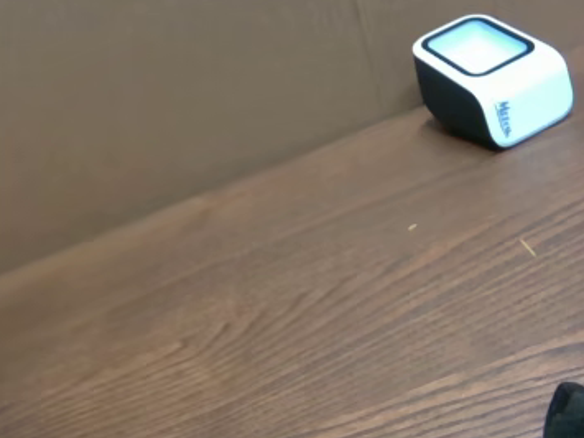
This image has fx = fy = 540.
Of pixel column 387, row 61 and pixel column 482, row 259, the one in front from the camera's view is pixel column 482, row 259.
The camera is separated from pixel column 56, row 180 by 0.62 metres.
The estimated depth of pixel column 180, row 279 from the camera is 0.49 metres.
